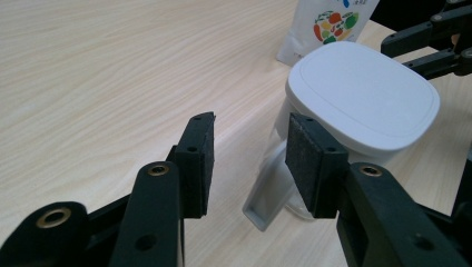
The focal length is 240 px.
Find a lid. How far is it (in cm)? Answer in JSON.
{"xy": [371, 100], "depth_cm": 12.8}
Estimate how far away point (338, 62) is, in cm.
14.5
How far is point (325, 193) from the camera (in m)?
0.08
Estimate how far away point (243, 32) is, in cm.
37.4
